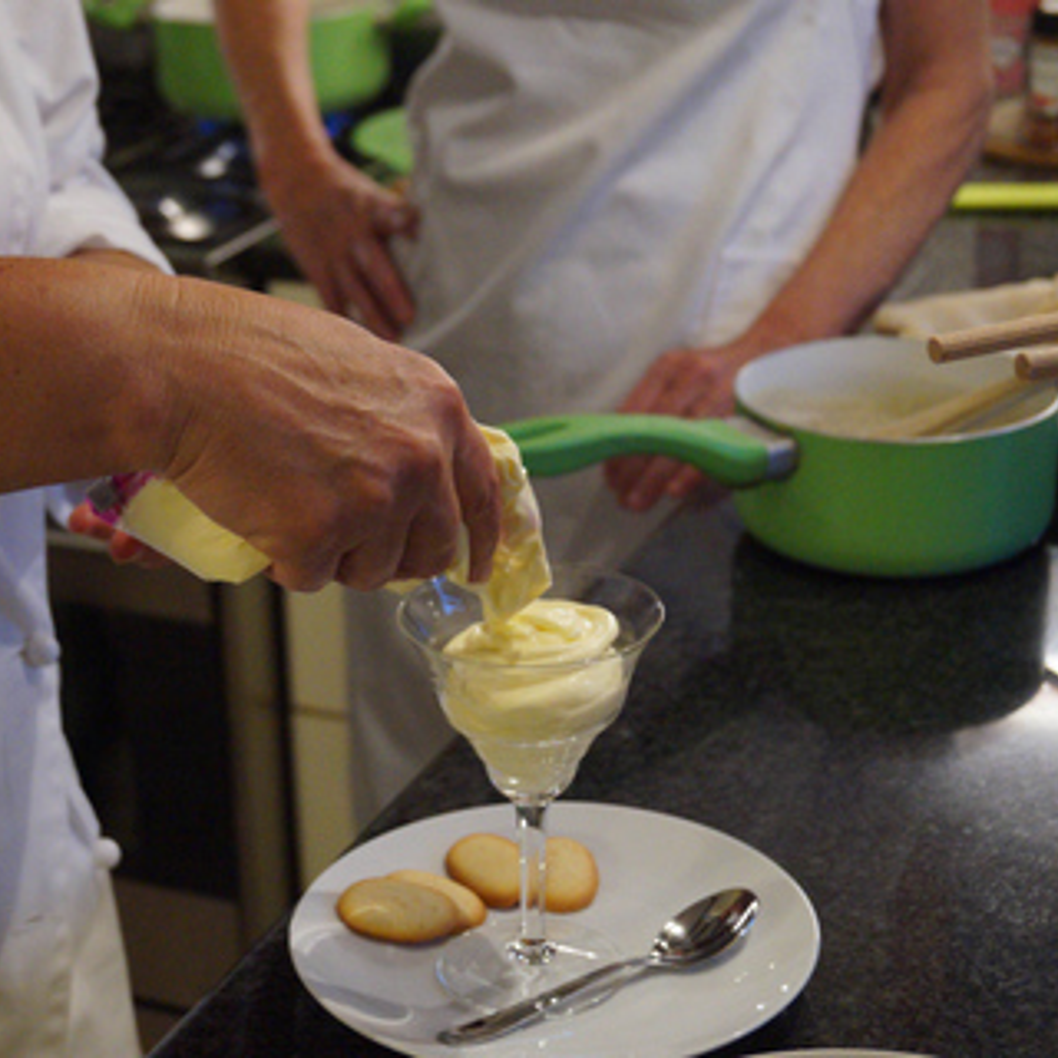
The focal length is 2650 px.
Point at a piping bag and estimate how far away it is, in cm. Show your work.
Pixel: (246, 560)
Edges: (100, 517), (543, 547)
Size in pixels = √((543 - 100)² + (547 - 517)²) = 444 px
Actual size ≈ 18.6 cm
Distance from the camera = focal length · actual size / size in pixels = 2650 · 18.6 / 444 = 111.0 cm
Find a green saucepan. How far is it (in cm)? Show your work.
Pixel: (851, 471)
Edges: (514, 424), (1056, 477)
Size in pixels = √((1056 - 514)² + (477 - 424)²) = 545 px
Actual size ≈ 28.9 cm
Distance from the camera = focal length · actual size / size in pixels = 2650 · 28.9 / 545 = 140.5 cm
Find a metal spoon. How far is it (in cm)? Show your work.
Pixel: (666, 953)
Edges: (444, 1043), (758, 904)
Size in pixels = √((758 - 444)² + (1043 - 904)²) = 343 px
Actual size ≈ 14.3 cm
Distance from the camera = focal length · actual size / size in pixels = 2650 · 14.3 / 343 = 110.5 cm
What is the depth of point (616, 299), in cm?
171.4
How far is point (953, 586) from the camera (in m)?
1.419
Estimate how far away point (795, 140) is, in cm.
169.9
